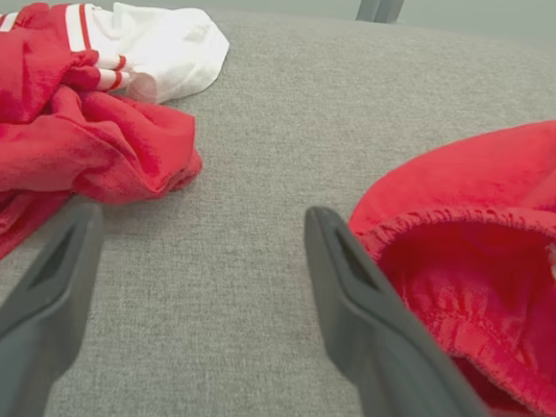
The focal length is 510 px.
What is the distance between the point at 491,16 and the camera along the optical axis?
80.7 centimetres

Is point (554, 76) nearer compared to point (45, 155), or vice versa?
point (45, 155)

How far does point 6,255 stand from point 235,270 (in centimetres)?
8.9

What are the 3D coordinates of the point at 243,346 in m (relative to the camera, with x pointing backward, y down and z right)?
(-0.180, 0.049, -0.012)

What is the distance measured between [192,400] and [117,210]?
3.38 inches

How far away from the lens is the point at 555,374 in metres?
0.169

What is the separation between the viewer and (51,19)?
11.30 inches

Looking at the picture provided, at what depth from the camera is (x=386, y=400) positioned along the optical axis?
0.073m

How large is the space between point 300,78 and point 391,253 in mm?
177

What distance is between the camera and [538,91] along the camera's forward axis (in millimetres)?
371

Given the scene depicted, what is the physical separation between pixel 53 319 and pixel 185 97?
0.219m

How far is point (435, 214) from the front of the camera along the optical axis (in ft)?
0.547

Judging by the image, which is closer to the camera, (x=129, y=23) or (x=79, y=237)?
(x=79, y=237)

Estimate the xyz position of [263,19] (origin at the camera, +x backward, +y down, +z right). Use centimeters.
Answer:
(-40.1, -14.9, -1.1)

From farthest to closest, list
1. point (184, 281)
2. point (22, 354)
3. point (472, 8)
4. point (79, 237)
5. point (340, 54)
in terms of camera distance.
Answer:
point (472, 8) > point (340, 54) > point (184, 281) > point (79, 237) > point (22, 354)

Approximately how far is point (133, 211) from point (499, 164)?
0.481ft

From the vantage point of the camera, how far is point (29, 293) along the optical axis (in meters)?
0.078

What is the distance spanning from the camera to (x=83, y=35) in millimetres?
280

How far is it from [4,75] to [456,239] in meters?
0.173

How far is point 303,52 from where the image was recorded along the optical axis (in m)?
0.354

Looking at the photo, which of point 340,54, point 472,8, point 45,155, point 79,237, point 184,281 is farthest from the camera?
point 472,8

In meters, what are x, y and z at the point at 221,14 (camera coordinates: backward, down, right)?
(-0.393, -0.153, -0.043)

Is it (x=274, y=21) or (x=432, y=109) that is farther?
(x=274, y=21)
